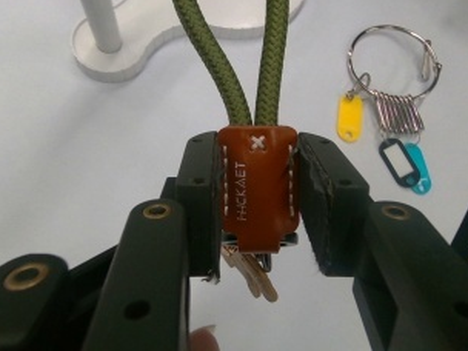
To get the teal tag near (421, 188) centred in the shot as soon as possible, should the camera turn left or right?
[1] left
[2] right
2
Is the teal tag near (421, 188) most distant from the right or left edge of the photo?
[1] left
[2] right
1
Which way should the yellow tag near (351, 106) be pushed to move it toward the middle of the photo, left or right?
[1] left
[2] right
1
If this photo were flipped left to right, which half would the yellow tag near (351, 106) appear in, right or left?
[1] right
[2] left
2
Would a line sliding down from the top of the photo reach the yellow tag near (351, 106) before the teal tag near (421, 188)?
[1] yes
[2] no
1
